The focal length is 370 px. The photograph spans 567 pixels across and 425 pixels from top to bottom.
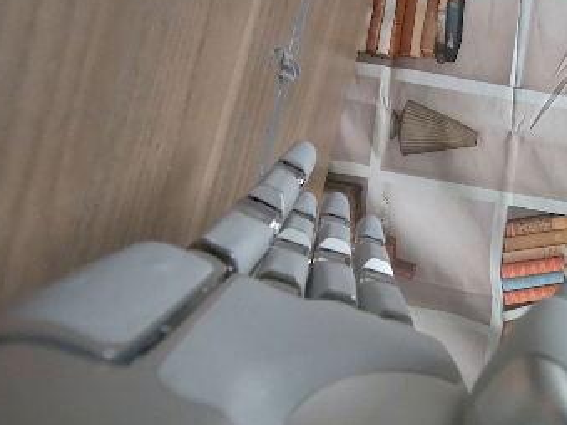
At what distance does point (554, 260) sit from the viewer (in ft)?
1.59

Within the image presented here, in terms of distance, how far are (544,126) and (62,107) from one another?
0.58m

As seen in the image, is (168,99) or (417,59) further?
(417,59)

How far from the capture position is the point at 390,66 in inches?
21.91

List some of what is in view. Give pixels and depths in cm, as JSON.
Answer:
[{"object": "table", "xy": [66, 116], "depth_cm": 15.0}]

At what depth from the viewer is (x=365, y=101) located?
56.8 cm

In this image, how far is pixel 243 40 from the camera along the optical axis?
24.3 cm

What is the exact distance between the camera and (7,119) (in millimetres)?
133

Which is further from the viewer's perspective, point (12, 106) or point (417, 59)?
point (417, 59)

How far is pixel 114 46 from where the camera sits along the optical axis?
0.524ft

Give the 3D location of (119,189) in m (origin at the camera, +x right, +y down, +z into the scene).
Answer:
(-0.065, -0.009, 0.182)

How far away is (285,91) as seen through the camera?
0.33 metres

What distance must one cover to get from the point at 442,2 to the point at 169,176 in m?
0.52

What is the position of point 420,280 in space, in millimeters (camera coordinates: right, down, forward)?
(209, 96, 534)

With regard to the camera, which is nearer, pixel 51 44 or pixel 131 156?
pixel 51 44

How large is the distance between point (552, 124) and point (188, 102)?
21.09 inches

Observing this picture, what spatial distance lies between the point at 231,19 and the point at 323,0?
0.18 metres

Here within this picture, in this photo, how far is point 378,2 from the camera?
56.3cm
